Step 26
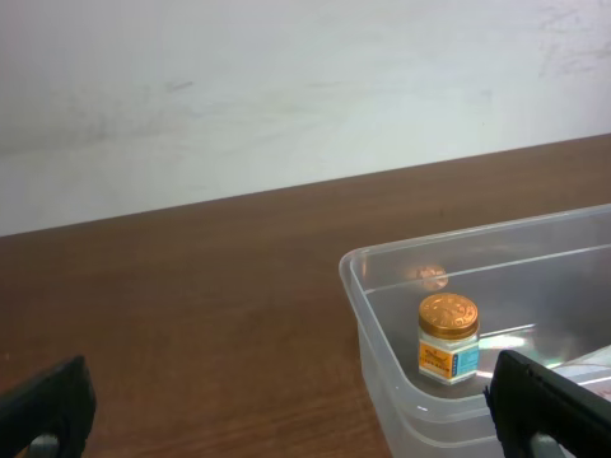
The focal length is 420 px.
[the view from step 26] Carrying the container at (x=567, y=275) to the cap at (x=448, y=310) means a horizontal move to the left in the frame.
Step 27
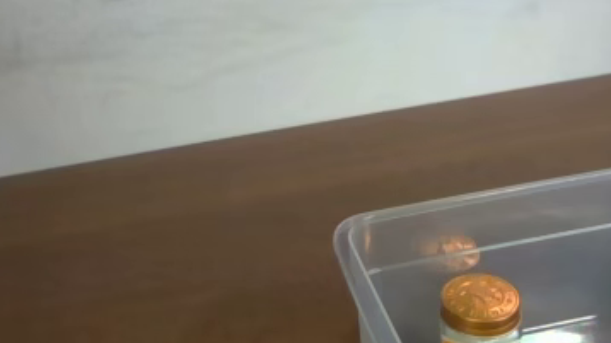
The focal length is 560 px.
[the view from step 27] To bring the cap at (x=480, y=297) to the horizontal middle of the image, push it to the left.
